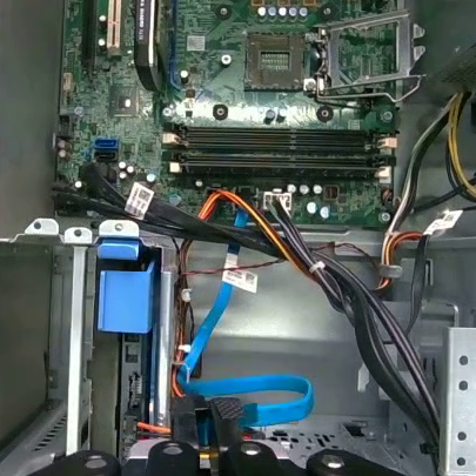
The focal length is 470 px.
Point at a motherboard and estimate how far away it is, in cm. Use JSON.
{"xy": [240, 72], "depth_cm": 34.0}
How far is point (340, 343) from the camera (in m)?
0.347
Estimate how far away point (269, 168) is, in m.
0.313
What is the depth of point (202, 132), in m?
0.333
